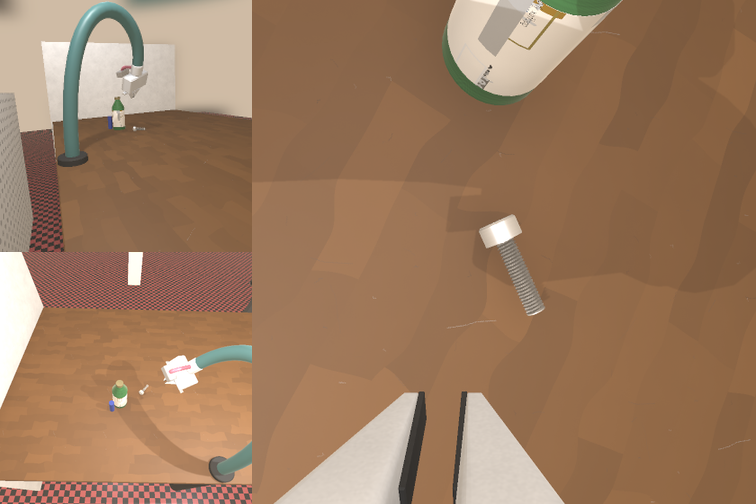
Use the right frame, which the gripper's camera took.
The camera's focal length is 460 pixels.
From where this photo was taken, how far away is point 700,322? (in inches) 12.7 in
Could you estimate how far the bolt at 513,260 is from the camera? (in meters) 0.262 m
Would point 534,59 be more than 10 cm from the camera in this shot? yes
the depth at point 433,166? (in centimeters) 26.6 cm
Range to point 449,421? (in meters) 0.259 m
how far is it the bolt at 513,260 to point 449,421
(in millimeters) 98 mm
